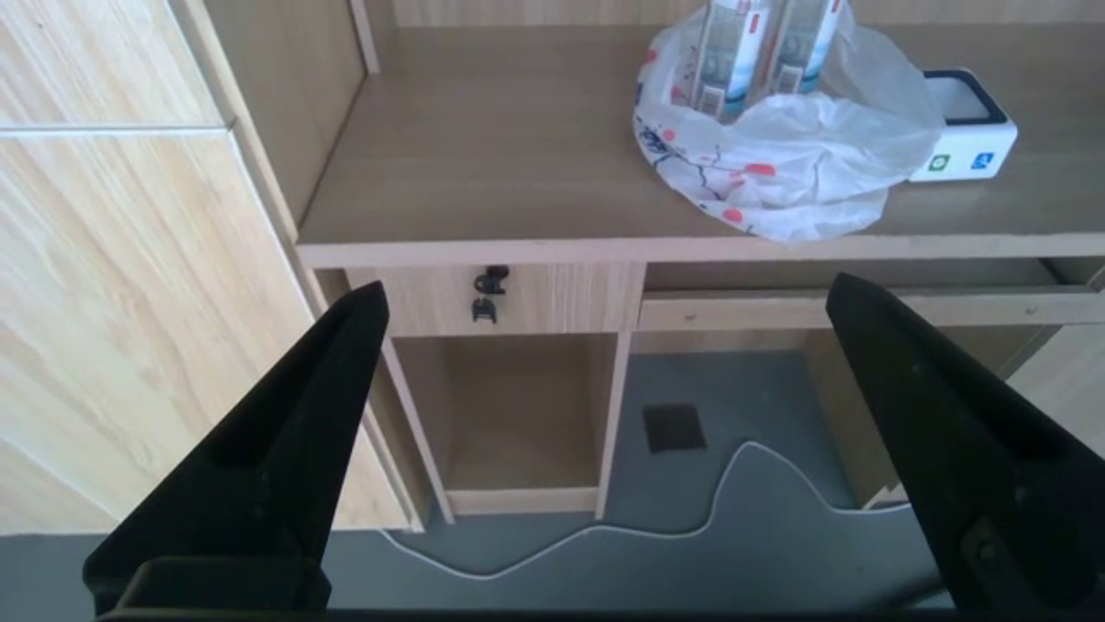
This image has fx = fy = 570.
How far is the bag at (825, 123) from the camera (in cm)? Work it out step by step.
True size ≈ 27.1 cm
Edges: (634, 126), (943, 122)
Size in the image = √((943 − 634)² + (126 − 122)²) = 309 px
Depth = focal length × true size ÷ size in the image = 570 × 27.1 ÷ 309 = 50.0 cm
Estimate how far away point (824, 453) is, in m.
1.113
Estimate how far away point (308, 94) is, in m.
0.528
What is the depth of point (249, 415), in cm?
9.0
